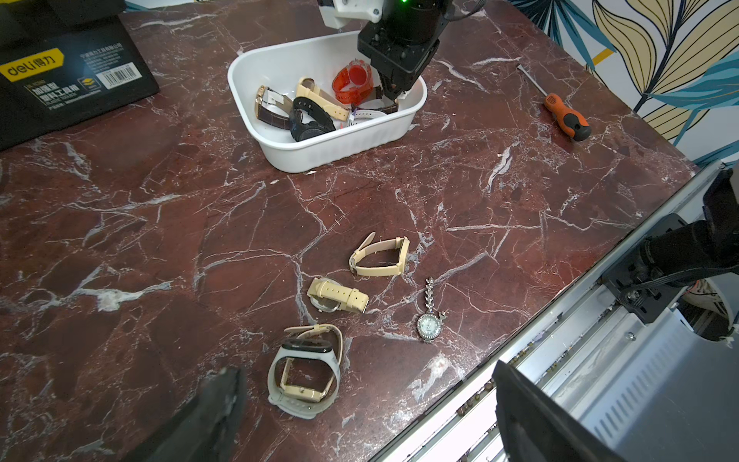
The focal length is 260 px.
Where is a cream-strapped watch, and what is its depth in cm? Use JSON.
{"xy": [398, 243], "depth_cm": 31.2}
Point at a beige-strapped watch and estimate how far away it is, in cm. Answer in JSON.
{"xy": [309, 90], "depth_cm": 36.6}
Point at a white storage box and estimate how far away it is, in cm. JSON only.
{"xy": [273, 66], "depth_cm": 36.5}
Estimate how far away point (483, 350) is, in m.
0.294
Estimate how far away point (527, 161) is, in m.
0.422
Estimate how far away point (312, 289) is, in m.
0.283
